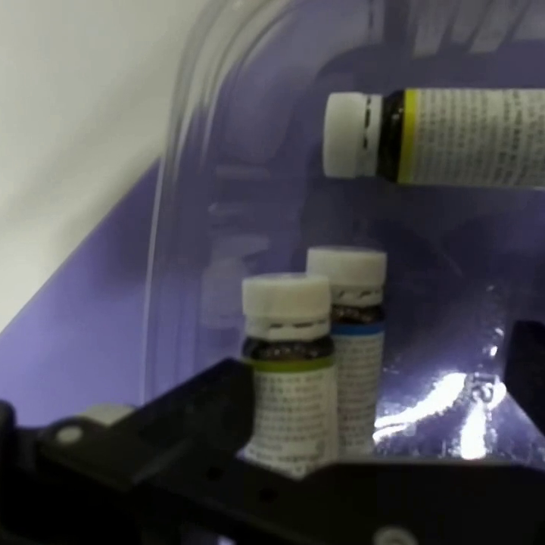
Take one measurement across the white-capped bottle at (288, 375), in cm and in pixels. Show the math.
Actual size ≈ 2.1 cm
Endpoints: (255, 376), (336, 375)
Apparent size = √((336 − 255)² + (376 − 375)²) = 81 px
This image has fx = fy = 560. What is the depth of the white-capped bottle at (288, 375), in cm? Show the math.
Distance from the camera = focal length × actual size / apparent size = 560 × 2.1 / 81 = 14.5 cm
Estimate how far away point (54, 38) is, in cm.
16.2
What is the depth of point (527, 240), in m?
0.167
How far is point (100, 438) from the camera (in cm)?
9.6
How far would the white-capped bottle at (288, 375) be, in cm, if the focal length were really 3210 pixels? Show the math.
Distance from the camera = focal length × actual size / apparent size = 3210 × 2.1 / 81 = 83.2 cm
